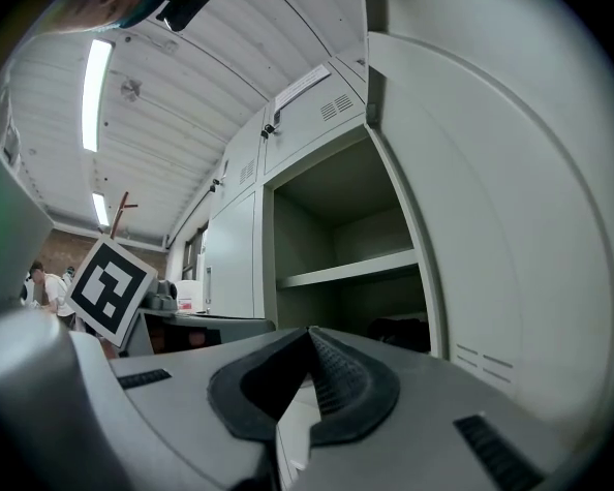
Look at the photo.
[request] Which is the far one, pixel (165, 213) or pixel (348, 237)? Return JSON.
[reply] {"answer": "pixel (165, 213)"}
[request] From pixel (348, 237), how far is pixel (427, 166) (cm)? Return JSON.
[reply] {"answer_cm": 50.3}
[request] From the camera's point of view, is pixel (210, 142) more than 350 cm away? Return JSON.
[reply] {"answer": false}
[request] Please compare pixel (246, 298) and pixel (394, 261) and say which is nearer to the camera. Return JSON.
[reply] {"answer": "pixel (394, 261)"}
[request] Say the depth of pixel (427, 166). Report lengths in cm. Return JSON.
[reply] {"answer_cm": 12.1}
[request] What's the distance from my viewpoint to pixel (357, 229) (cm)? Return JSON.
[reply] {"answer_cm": 60.4}
